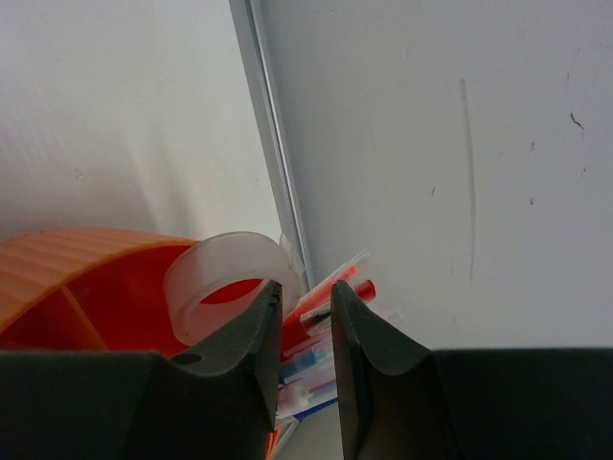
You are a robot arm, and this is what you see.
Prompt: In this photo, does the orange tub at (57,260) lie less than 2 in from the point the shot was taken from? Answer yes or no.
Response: No

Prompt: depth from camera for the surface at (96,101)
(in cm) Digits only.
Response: 19.2

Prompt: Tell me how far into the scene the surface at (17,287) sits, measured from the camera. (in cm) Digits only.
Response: 10.3

